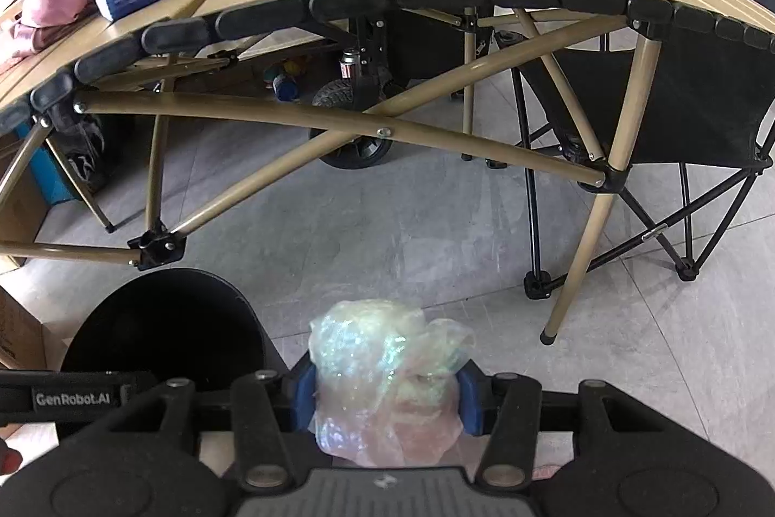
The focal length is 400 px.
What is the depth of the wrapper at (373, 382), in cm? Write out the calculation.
True size ~ 4.2 cm
Opposite edges: (316, 376), (458, 391)
Size in the image = sqrt((458 - 316)**2 + (391 - 376)**2) = 143 px
Distance = focal length * true size / size in the image = 400 * 4.2 / 143 = 11.7 cm
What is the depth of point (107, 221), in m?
0.758
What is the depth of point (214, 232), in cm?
73.7
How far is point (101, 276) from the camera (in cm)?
69.4
